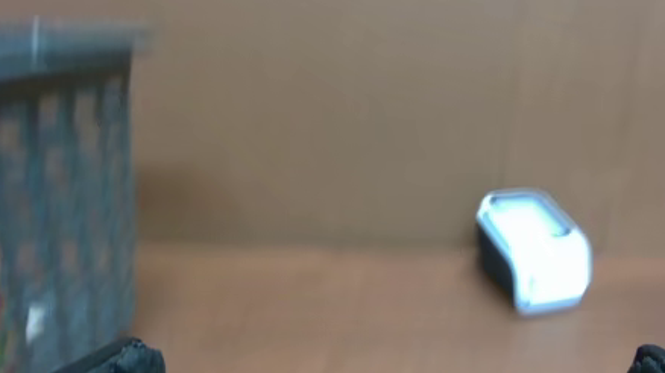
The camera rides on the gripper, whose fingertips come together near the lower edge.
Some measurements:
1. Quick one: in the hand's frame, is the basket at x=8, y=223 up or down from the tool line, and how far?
The up/down move of the end effector in its own frame that lines it up with the basket at x=8, y=223 is 5.6 cm down.
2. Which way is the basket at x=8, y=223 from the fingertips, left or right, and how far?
For the basket at x=8, y=223: 19.9 cm to the left.
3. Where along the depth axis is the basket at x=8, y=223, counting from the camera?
About 25.6 cm from the camera.
